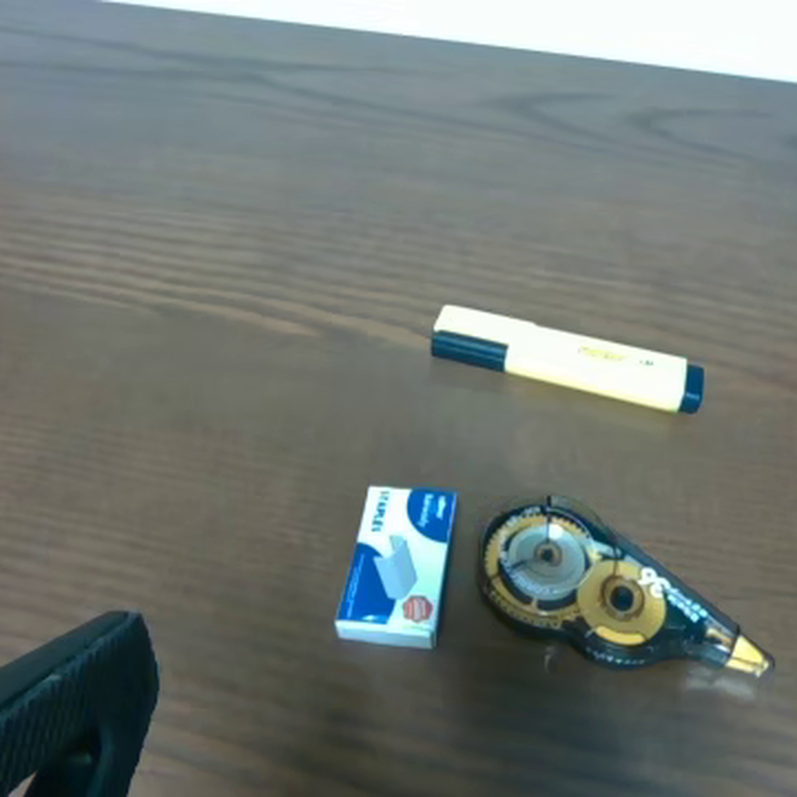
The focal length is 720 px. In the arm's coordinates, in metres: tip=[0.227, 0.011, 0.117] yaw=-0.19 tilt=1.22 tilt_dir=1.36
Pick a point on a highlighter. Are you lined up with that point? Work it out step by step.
Highlighter: at (481, 339)
Where the gripper would land if lowered straight down: below the picture
Error right in the picture ≈ 0.009 m
Error up in the picture ≈ 0.190 m
Picture right, in the arm's axes = (cos(yaw), sin(yaw)) = (cos(-0.19), sin(-0.19)) = (0.982, -0.189)
Picture up, in the arm's axes = (-sin(yaw), cos(yaw)) = (0.189, 0.982)
Move = error right × picture right + error up × picture up = 0.009 × (0.982, -0.189) + 0.190 × (0.189, 0.982) = (0.045, 0.185) m
Target = tip + move = (0.227, 0.011) + (0.045, 0.185) = (0.272, 0.196) m
Length of the move = √(0.045² + 0.185²) = 0.190 m
Lined up (within 0.02 m)? 0.190 ≥ 0.02, so no
